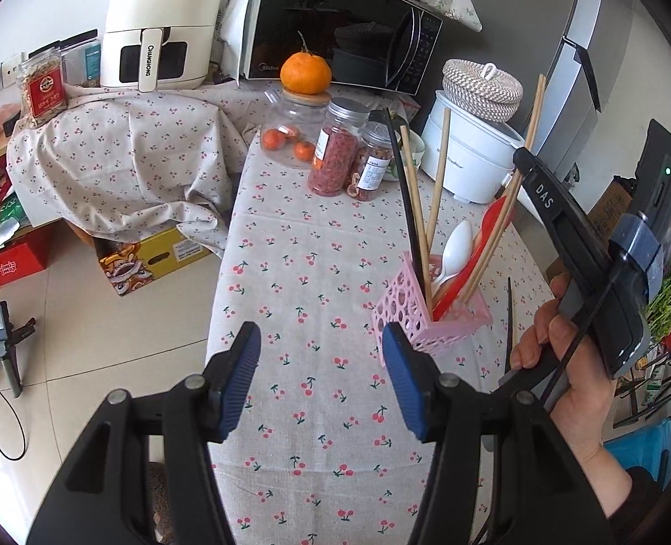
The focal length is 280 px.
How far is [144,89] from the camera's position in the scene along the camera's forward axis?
0.289 meters

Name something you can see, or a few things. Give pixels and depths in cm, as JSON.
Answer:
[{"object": "pink basket", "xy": [422, 314], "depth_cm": 20.1}, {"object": "black chopstick", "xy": [406, 201], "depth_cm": 19.7}, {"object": "worktop", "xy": [314, 255], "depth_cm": 33.5}]

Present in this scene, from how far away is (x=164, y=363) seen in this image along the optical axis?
472 mm

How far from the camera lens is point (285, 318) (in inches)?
10.93

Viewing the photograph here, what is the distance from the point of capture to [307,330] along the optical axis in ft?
0.904

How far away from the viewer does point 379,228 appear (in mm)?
401

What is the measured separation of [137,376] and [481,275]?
0.619m

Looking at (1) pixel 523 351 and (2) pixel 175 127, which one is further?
(2) pixel 175 127

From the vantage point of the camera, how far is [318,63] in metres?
0.324

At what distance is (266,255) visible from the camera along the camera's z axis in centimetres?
31.6

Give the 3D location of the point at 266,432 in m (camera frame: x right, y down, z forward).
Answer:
(-0.056, 0.138, 0.201)

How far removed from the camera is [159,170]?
1.407 ft

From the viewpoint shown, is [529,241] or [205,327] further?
[529,241]

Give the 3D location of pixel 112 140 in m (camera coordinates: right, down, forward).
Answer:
(-0.387, -0.227, 0.318)

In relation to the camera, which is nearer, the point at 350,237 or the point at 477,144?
the point at 350,237

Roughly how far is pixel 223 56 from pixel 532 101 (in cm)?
75.0

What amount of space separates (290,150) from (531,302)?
1.649 feet

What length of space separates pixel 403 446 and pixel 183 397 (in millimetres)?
229
